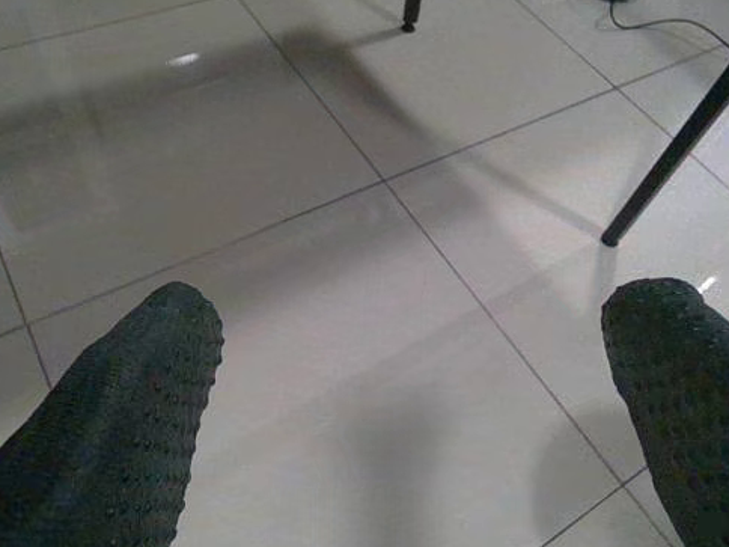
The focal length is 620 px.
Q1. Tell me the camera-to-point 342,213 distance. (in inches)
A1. 37.0

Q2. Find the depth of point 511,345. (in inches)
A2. 33.7

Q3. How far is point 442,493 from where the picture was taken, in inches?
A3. 29.3

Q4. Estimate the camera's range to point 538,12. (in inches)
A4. 49.6

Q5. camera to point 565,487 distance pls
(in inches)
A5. 30.0

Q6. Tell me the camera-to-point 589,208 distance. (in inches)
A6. 39.3

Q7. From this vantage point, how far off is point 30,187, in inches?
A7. 35.5

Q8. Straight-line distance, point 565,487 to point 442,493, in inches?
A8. 6.2

